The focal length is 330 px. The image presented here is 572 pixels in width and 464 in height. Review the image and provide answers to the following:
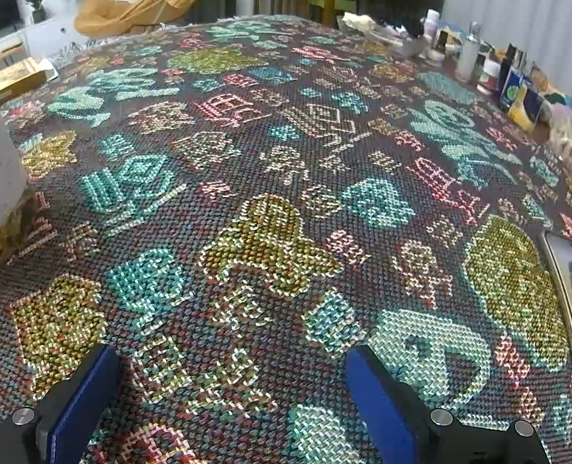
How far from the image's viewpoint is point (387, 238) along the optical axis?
175 millimetres

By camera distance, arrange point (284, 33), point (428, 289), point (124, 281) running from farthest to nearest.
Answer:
point (284, 33) > point (428, 289) > point (124, 281)

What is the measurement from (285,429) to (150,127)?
0.221 meters

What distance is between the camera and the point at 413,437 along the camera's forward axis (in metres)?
0.065

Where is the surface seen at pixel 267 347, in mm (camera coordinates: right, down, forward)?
(-7, 45, 123)

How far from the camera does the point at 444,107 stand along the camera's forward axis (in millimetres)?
333

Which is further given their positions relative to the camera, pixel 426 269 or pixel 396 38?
pixel 396 38

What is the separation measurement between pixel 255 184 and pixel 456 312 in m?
0.132

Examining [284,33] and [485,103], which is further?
[284,33]

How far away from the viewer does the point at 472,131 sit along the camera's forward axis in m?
0.304

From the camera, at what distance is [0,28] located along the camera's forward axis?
1357 mm

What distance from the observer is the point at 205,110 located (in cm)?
25.1

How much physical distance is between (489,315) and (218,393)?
145mm

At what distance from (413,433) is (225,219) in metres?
0.132

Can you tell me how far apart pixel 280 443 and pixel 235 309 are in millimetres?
58

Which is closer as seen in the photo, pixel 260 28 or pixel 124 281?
pixel 124 281

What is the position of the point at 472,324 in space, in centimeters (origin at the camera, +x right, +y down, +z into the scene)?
(9.9, 4.4, 14.5)

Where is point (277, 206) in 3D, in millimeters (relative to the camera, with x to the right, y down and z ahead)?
(-4, -14, 179)

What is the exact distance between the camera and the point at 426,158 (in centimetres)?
24.1

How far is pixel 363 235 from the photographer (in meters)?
0.173

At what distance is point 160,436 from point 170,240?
0.305 ft

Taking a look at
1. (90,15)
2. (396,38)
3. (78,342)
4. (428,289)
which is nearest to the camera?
(78,342)

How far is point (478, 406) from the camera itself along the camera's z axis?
114mm
